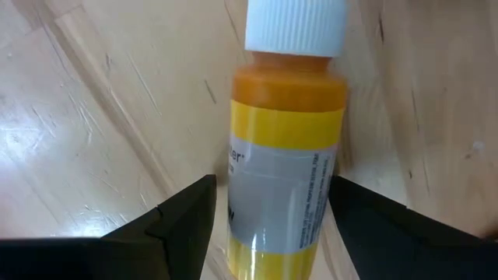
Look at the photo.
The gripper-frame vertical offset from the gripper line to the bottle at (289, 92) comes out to 4.5 centimeters up.
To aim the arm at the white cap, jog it 0.1 centimeters right and 6.1 centimeters up.
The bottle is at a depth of 6.4 centimeters.
